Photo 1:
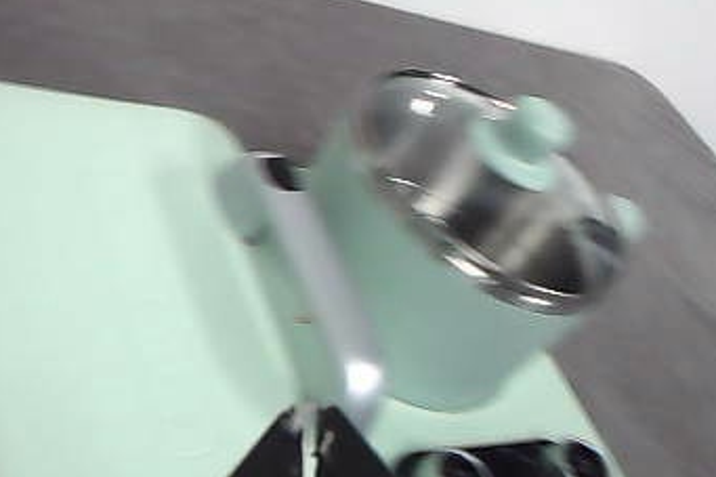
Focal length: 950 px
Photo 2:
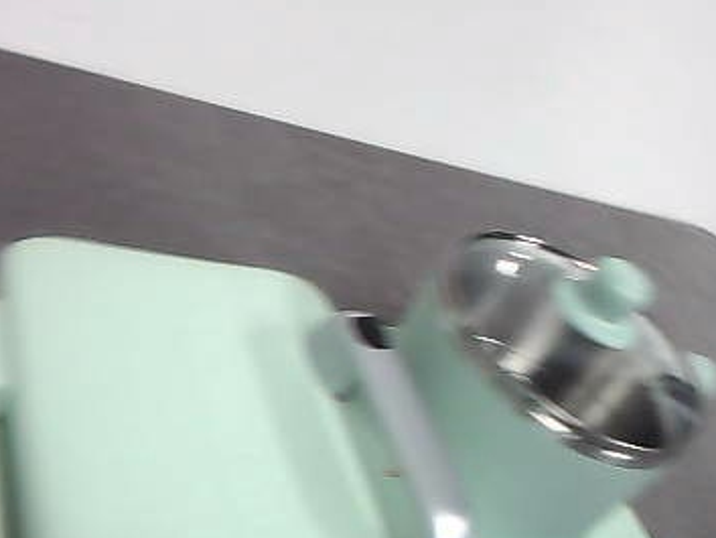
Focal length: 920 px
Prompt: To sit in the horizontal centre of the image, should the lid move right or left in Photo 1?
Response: left

